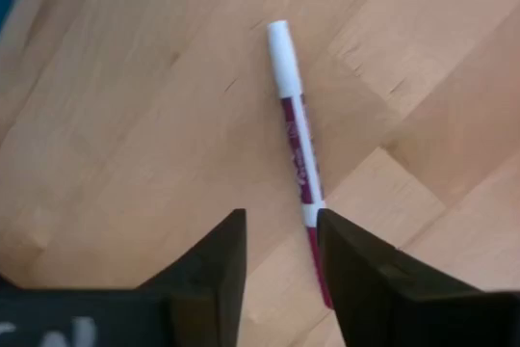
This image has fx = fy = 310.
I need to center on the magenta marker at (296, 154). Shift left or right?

right

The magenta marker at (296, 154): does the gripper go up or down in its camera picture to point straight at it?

up

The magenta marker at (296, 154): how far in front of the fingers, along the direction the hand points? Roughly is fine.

43 mm

